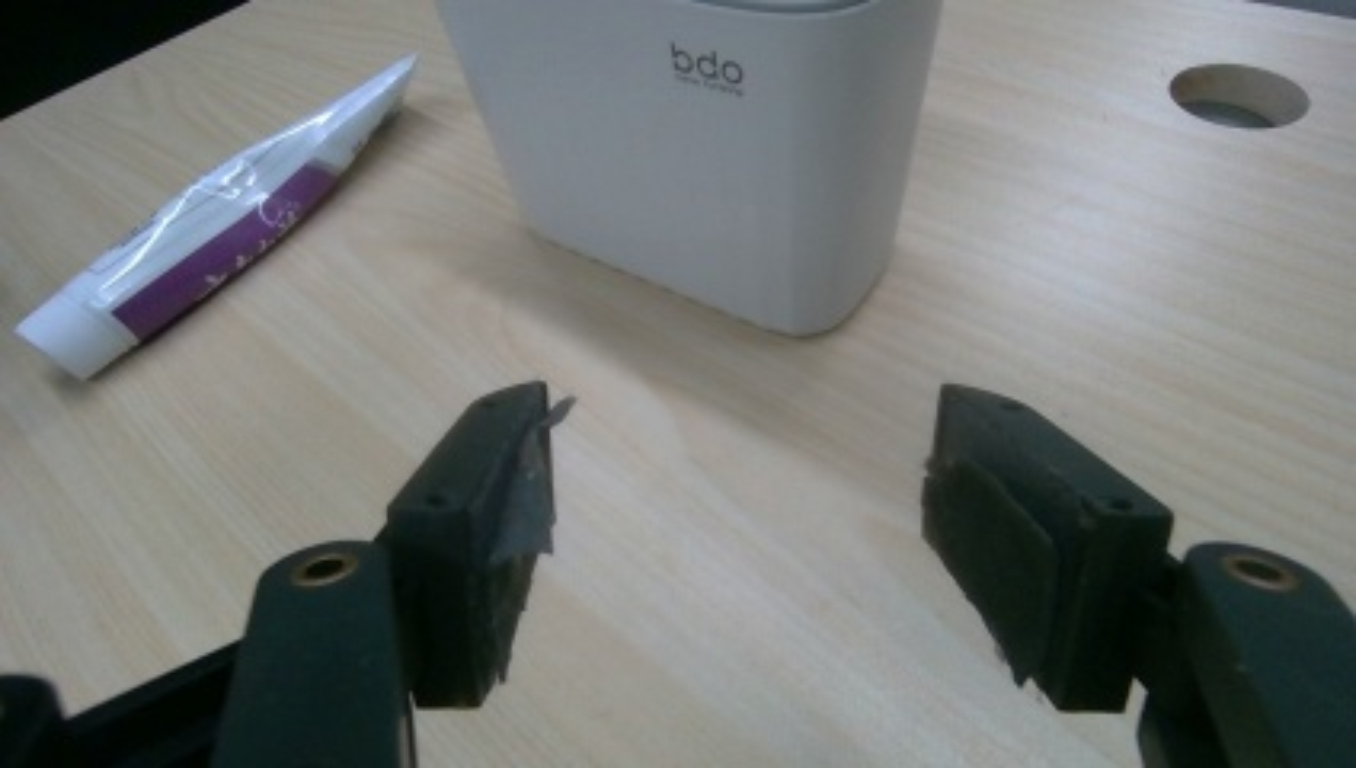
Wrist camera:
The image puts the tube at a depth of 27.6 centimetres.
The image puts the holder at a depth of 19.5 centimetres.
From one end to the other, the tube is roughly 18.7 centimetres.
The direct distance between the holder near x=705, y=158 and the tube near x=215, y=225 works out to 20.8 centimetres.
